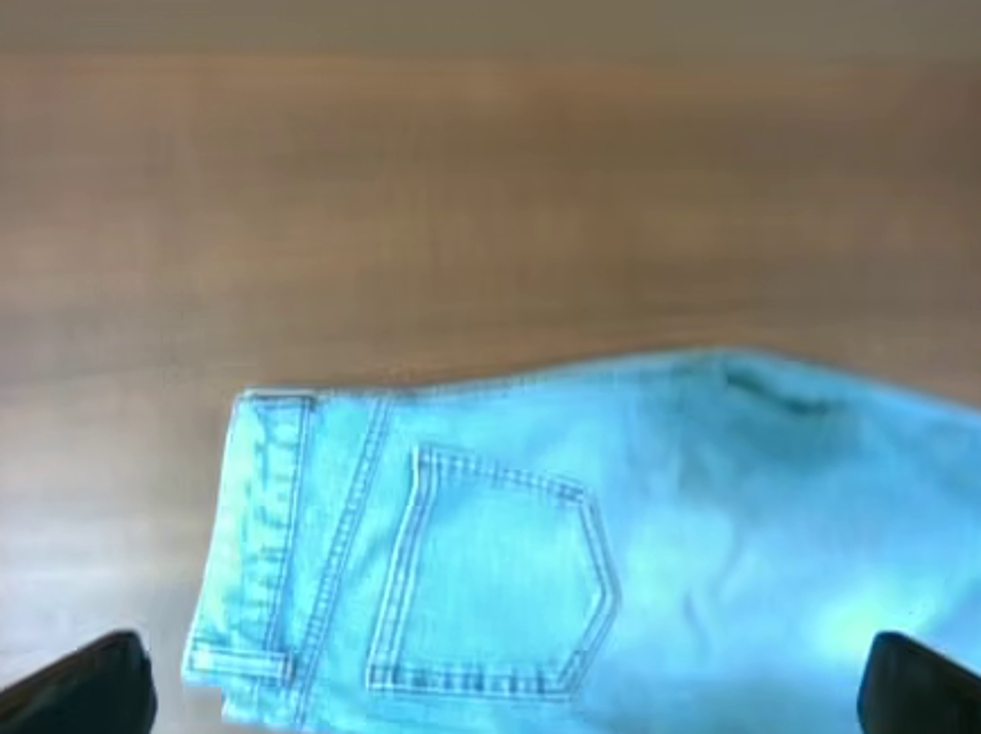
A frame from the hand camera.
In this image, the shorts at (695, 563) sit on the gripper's right.
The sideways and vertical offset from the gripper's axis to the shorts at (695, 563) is 10.6 centimetres right and 19.5 centimetres down.
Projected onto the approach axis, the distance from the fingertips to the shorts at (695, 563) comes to 27.1 centimetres.
